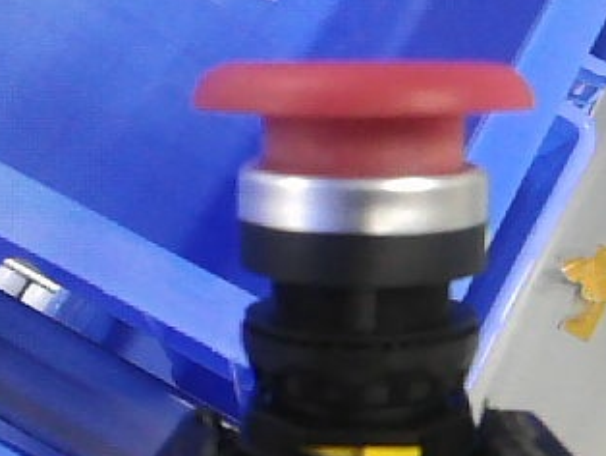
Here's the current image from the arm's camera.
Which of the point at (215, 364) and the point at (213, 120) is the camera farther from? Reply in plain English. I'd go with the point at (213, 120).
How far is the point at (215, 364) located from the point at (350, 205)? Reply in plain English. Best guess: 17.9 cm.
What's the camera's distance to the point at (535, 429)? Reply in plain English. Its depth is about 11.0 cm.
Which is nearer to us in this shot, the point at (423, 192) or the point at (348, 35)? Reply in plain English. The nearer one is the point at (423, 192).
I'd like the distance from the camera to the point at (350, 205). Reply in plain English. The point at (350, 205) sits about 9.4 cm away.
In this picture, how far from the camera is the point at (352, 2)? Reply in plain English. The depth is 43.1 cm.
